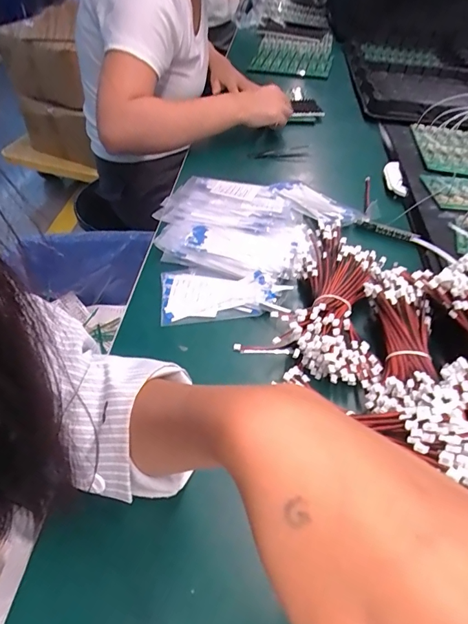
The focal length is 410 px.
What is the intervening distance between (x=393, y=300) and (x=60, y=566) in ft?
1.136

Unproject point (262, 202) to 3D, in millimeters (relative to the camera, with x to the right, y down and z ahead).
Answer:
(39, -154, 569)

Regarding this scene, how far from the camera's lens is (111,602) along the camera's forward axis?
0.275 meters

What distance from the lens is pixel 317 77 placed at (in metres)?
0.910

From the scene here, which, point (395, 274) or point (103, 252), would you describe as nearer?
point (395, 274)

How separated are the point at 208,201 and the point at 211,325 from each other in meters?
0.216

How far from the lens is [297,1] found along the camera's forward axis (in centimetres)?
118.8

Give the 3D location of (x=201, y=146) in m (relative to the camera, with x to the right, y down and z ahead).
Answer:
(-0.057, -0.288, 0.703)

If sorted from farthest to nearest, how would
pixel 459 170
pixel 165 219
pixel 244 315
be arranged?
pixel 459 170
pixel 165 219
pixel 244 315

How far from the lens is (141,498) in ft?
1.016

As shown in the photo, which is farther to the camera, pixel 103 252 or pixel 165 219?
pixel 103 252

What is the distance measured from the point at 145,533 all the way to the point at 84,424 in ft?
0.337

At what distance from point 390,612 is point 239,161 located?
672mm

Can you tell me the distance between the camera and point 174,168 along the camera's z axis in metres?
0.831

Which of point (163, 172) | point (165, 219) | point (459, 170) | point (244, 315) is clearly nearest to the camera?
point (244, 315)

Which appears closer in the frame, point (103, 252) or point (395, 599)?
point (395, 599)

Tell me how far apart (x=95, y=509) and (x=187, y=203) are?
38.9cm

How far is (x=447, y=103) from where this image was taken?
671mm

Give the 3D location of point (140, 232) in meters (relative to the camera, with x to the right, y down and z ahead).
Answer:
(-0.174, -0.148, 0.756)

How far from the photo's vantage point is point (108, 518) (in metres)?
0.305

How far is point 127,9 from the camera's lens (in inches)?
24.21

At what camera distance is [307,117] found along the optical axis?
76.3 cm

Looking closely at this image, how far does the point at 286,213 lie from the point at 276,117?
0.221 metres
